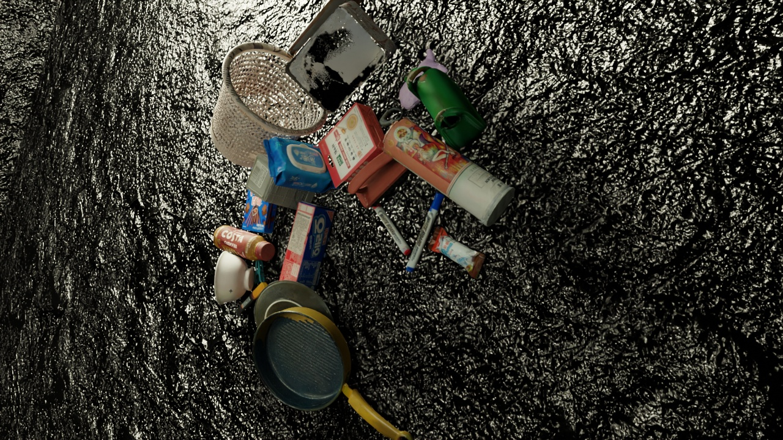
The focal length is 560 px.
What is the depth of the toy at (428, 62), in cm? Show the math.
Edges: (439, 63), (401, 106)
Physical size ≈ 10.3 cm
Apparent size = √((439 - 401)² + (106 - 63)²) = 57 px
Distance from the camera = focal length · physical size / apparent size = 560 · 10.3 / 57 = 101.2 cm
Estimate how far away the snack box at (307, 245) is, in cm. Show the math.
Edges: (317, 205), (298, 281)
Physical size ≈ 15.7 cm
Apparent size = √((317 - 298)² + (281 - 205)²) = 78 px
Distance from the camera = focal length · physical size / apparent size = 560 · 15.7 / 78 = 112.7 cm
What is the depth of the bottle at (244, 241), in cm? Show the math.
Edges: (213, 234), (275, 253)
Physical size ≈ 14.4 cm
Apparent size = √((275 - 213)² + (253 - 234)²) = 65 px
Distance from the camera = focal length · physical size / apparent size = 560 · 14.4 / 65 = 124.1 cm
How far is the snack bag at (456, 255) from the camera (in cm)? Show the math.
Edges: (432, 235), (482, 267)
Physical size ≈ 9.7 cm
Apparent size = √((482 - 432)² + (267 - 235)²) = 59 px
Distance from the camera = focal length · physical size / apparent size = 560 · 9.7 / 59 = 92.1 cm
